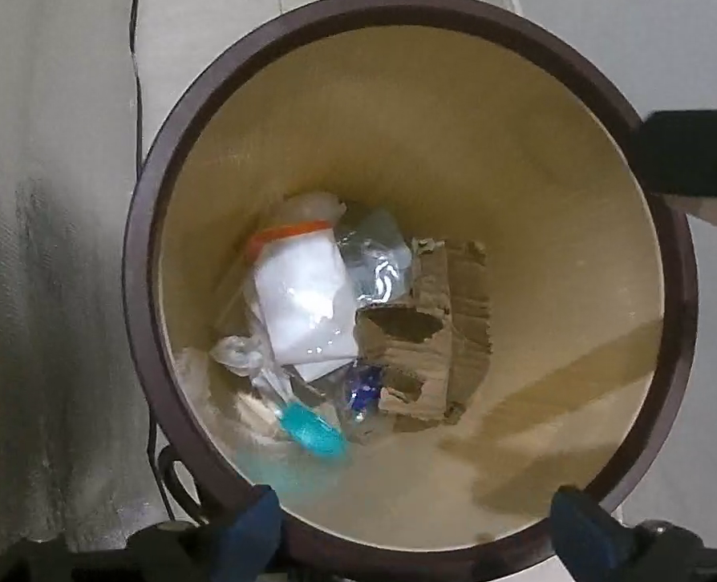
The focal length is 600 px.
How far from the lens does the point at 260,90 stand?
24.0 centimetres

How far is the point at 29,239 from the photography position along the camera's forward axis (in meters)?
0.311

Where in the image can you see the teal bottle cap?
[313,428]

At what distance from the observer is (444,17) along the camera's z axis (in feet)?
0.788

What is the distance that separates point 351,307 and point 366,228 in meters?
0.071

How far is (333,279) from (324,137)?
95 millimetres

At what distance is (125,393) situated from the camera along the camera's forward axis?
507 millimetres

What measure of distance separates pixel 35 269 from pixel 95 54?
294 millimetres

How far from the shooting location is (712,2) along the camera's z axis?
0.444 metres

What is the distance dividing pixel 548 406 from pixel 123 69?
609 millimetres

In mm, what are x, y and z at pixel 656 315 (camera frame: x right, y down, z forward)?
(143, 9, 264)

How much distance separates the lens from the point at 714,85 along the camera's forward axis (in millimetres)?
470

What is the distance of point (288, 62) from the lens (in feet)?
0.774

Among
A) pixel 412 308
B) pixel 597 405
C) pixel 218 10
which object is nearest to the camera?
pixel 597 405

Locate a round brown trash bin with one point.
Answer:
[192,175]

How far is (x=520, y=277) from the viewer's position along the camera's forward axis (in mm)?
374

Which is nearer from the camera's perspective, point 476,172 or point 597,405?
point 597,405

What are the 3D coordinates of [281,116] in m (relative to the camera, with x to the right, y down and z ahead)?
(-0.038, -0.085, 0.283)
